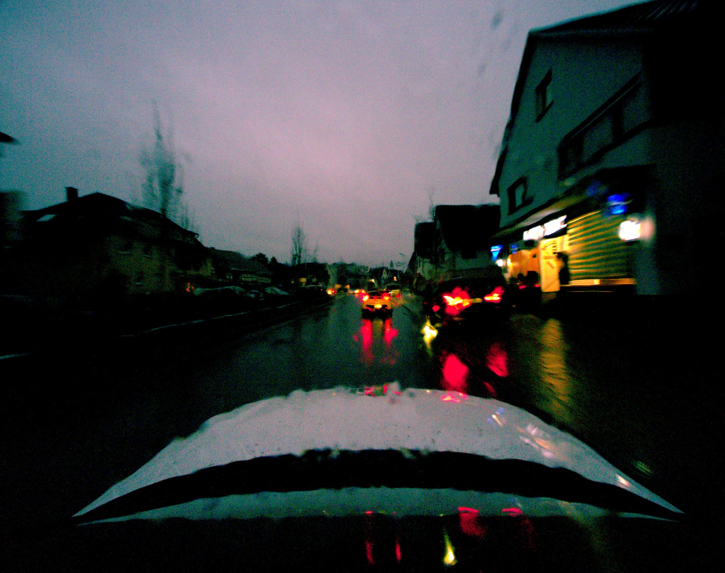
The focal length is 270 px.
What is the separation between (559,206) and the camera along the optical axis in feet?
27.9

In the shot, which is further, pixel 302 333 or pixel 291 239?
pixel 291 239

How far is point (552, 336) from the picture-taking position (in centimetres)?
707

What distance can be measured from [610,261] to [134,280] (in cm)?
3253

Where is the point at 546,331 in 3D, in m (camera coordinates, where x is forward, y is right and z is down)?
(7.74, 5.09, 1.30)

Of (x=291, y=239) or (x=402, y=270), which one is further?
(x=402, y=270)

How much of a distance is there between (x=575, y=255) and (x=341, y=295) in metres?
46.6

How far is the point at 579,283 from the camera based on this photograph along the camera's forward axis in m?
8.62

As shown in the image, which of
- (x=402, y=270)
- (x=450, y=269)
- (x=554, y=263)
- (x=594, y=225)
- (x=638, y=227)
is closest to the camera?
(x=638, y=227)

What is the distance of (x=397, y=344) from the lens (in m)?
7.19

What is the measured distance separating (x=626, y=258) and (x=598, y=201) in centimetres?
190

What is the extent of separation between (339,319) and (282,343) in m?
5.76

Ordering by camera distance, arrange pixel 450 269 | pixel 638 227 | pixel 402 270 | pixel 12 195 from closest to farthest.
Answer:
pixel 12 195, pixel 638 227, pixel 450 269, pixel 402 270

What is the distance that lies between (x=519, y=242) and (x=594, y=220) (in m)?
4.72

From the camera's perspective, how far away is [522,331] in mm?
7799

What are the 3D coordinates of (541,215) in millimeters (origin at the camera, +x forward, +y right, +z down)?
(9551, 6117, -2415)

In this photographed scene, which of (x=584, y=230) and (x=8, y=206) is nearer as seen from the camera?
(x=8, y=206)

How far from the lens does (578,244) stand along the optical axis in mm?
8611

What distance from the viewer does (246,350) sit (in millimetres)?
6928

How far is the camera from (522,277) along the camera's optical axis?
1230cm

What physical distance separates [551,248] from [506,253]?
318 cm

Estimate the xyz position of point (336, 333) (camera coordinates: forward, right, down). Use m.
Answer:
(8.98, -1.04, 1.60)

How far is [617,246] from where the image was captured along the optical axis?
704 centimetres
